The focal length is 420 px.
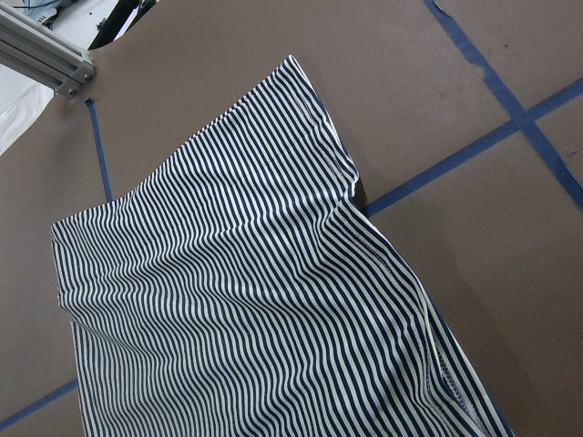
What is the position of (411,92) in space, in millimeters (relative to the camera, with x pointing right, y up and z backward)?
(96, 101, -339)

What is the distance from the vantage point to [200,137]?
1.435 ft

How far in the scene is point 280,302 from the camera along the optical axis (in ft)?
1.128

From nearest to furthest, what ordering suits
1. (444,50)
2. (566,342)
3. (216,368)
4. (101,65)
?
1. (566,342)
2. (444,50)
3. (216,368)
4. (101,65)

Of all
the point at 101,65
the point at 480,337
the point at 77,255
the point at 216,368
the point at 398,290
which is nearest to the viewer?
the point at 480,337

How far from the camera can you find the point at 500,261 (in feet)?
0.914

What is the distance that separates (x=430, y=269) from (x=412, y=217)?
4.2 cm

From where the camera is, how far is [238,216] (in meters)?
0.390

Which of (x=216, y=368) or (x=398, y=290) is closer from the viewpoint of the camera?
(x=398, y=290)

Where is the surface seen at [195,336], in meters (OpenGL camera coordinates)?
(-0.089, -0.109, -0.386)

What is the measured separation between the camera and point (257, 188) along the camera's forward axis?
0.392 metres

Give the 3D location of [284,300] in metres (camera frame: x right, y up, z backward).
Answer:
(-0.006, -0.068, -0.342)

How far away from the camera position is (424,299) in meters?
0.284

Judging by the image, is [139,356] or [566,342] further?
[139,356]

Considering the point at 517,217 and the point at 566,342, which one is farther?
the point at 517,217

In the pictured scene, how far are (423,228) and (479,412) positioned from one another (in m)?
0.126

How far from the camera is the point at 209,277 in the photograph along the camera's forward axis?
1.295 feet

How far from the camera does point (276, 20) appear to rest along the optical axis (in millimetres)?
434

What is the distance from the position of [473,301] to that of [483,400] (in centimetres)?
6.1

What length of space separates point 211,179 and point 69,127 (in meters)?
0.295

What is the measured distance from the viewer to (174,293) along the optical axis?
415 millimetres

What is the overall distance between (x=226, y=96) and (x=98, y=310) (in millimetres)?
269

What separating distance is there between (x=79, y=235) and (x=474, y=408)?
0.448 meters
